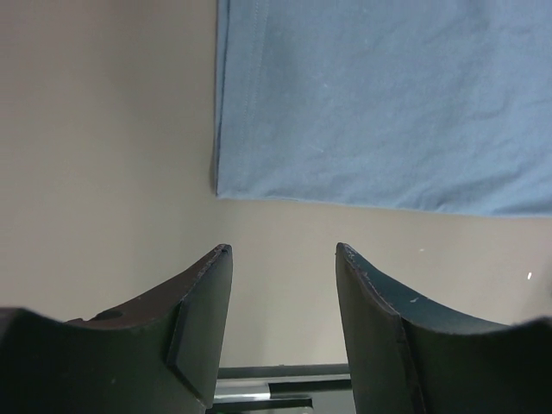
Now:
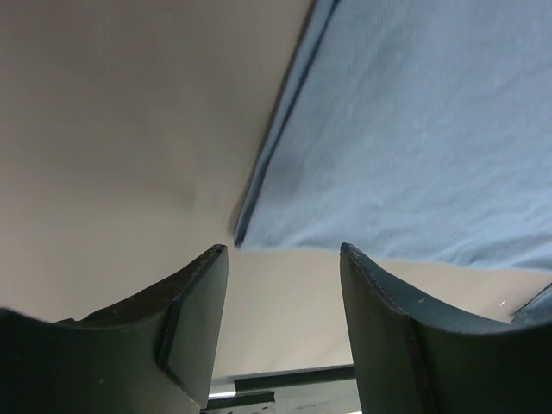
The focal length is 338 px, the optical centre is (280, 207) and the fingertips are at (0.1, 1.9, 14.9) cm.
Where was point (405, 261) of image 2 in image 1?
[368, 207]
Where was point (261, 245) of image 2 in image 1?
[233, 192]
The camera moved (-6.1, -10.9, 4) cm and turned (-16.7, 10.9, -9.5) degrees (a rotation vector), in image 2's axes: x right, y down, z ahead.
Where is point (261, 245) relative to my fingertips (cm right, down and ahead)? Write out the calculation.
In image 1: (233, 192)
Lens distortion: small
With the camera's turn undone = (233, 192) rotated by (16.7, -10.9, 9.5) degrees = (172, 71)
Parallax in y = 71 - 245 = -174 px
Pixels from centre = 71 - 207 = -136 px
Depth = (focal length × move down - pixels from centre × move ahead) / parallax = (338 × (-10.9) - (-136) × 4) / (-174) = (-3684.2 - (-544)) / (-174) = -3140.2 / (-174) = 18.0 cm
Right of the camera = (x - centre x) × depth / focal length = (261 - 280) × 18.0 / 338 = -1.0 cm
Down from the camera = (y - centre y) × depth / focal length = (245 - 207) × 18.0 / 338 = 2.0 cm
From the fingertips = (right, down, depth) - fingertips = (-1.0, 2.0, 18.0) - (0.1, 1.9, 14.9) = (-1.1, 0.1, 3.1) cm
Would closing now pinch that exact spot? no
